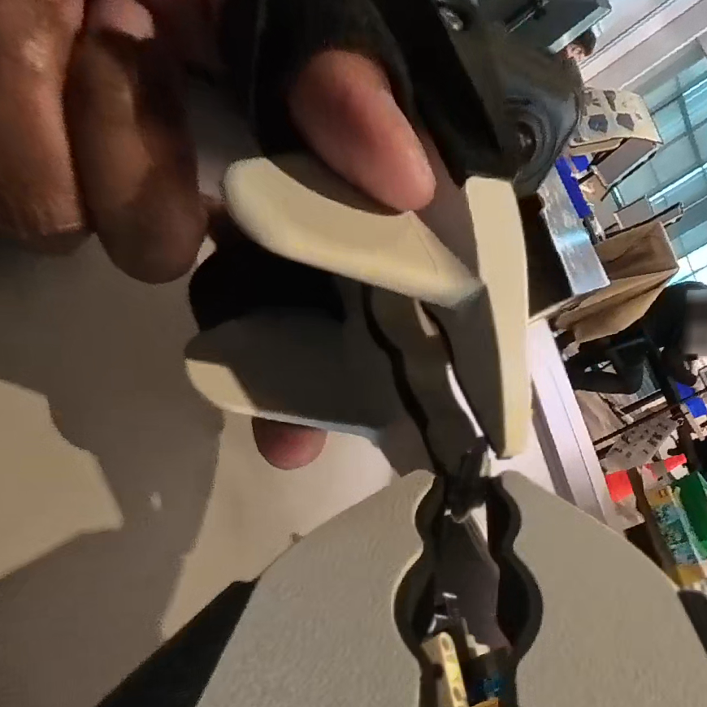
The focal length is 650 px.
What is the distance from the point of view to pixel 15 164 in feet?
0.501

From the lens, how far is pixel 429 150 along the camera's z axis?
0.148 metres

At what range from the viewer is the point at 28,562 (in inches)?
6.01

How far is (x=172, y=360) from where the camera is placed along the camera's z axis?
0.230 m

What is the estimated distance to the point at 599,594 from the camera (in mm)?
84

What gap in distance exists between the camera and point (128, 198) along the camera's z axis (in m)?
0.156
